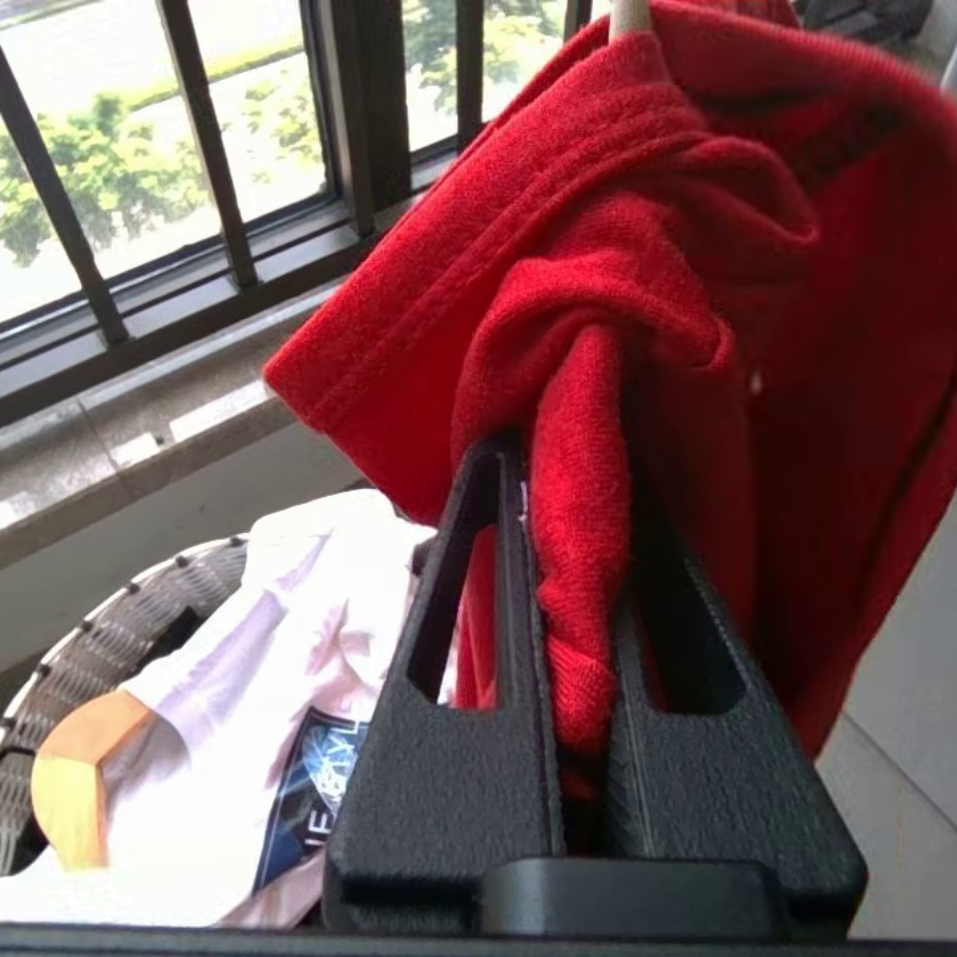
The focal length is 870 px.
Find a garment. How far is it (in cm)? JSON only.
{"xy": [693, 254], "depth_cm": 13.0}
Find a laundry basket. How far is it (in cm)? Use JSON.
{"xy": [96, 655], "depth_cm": 62.6}
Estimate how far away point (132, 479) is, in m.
0.766
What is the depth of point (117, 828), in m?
0.556
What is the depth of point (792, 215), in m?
0.129
